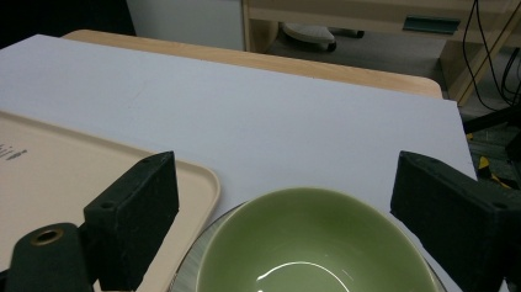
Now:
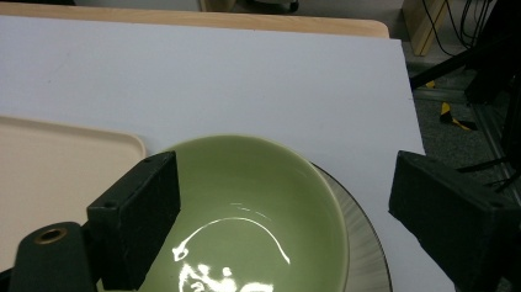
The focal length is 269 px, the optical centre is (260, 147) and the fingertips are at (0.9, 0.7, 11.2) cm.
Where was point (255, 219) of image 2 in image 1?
[321, 264]
